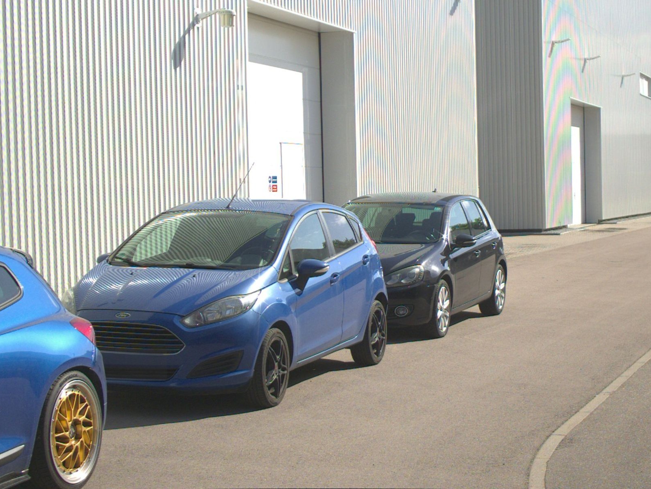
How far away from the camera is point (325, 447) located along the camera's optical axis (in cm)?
873

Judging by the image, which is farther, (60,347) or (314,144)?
(314,144)

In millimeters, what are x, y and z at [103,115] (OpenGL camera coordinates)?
(-2690, 1549, -16866)

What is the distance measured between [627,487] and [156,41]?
12131 millimetres

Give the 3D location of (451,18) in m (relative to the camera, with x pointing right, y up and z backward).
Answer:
(2.84, 5.09, -31.58)

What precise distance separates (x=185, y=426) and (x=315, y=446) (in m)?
1.09

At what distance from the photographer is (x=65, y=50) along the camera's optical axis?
16105 mm

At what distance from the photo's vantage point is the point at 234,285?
391 inches

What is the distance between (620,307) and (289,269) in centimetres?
906

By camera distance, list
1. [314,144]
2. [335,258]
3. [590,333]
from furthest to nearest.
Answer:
[314,144] → [590,333] → [335,258]

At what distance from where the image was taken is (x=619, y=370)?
40.3 ft

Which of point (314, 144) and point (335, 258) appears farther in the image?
point (314, 144)

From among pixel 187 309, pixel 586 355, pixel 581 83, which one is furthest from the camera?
pixel 581 83

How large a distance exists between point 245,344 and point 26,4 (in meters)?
7.13

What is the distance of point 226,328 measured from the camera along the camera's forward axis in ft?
31.2

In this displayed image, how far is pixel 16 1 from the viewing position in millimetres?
15144

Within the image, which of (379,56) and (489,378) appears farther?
(379,56)

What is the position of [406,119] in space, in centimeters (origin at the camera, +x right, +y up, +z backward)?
(165, 253, -2836)

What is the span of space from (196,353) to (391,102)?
60.7 feet

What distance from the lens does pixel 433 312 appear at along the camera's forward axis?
14.1 metres

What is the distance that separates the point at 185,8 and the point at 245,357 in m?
10.3

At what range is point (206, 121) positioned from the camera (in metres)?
19.6

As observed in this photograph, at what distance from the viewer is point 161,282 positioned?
9981mm
